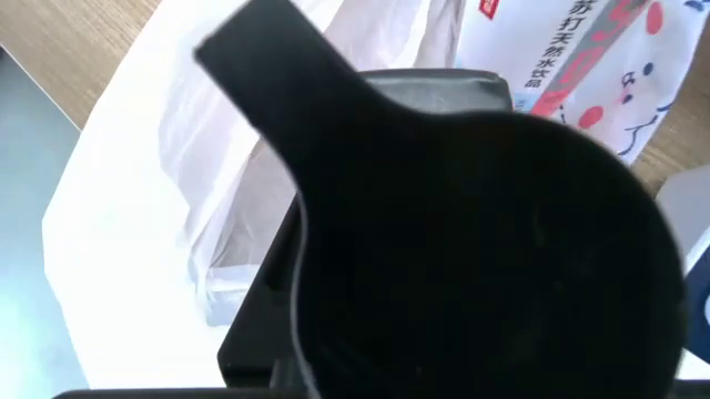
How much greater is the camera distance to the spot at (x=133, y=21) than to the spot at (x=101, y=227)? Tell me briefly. Around 0.147m, I think.
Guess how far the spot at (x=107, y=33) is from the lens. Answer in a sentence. I'd say 0.300m.
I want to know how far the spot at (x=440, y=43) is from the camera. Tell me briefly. 0.232m or so.
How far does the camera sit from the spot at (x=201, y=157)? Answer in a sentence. Its depth is about 0.186m.
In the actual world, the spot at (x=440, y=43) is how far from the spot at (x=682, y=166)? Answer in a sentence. That's roughly 0.157m.
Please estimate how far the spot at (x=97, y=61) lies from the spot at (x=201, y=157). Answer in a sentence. I'd say 0.192m.
